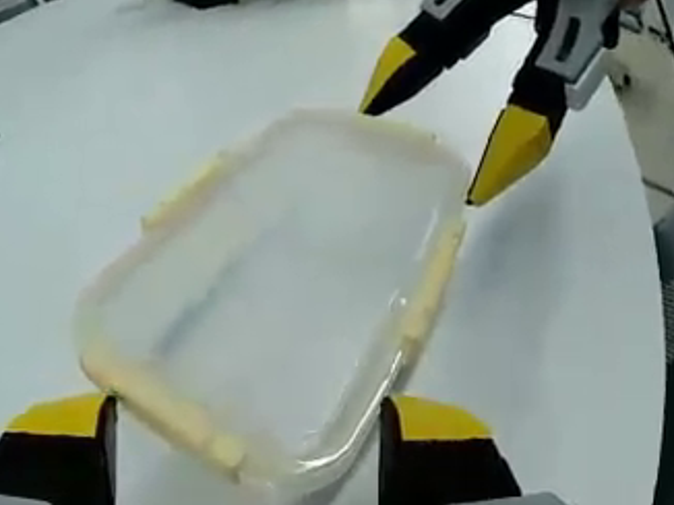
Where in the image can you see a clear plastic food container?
(267, 274)

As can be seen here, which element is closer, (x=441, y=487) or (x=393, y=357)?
(x=441, y=487)

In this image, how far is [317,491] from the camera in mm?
162

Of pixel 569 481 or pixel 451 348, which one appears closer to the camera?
pixel 569 481

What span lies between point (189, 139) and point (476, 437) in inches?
12.31

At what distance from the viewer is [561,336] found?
8.75 inches

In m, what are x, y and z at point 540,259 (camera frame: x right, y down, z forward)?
(0.132, 0.008, 0.262)

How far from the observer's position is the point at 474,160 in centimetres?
33.2

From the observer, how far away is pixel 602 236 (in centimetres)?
27.9

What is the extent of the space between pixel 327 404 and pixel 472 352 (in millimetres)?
85

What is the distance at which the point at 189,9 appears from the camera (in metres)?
0.614

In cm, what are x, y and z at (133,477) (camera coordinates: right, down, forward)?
(-8.1, 10.0, 15.6)

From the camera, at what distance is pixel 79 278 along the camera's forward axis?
0.741 ft

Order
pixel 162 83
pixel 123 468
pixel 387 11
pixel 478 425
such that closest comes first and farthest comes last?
pixel 478 425 → pixel 123 468 → pixel 162 83 → pixel 387 11

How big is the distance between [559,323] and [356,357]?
126mm

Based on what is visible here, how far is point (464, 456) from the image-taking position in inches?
3.43

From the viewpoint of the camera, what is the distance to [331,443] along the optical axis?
15.9cm

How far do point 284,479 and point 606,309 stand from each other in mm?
211
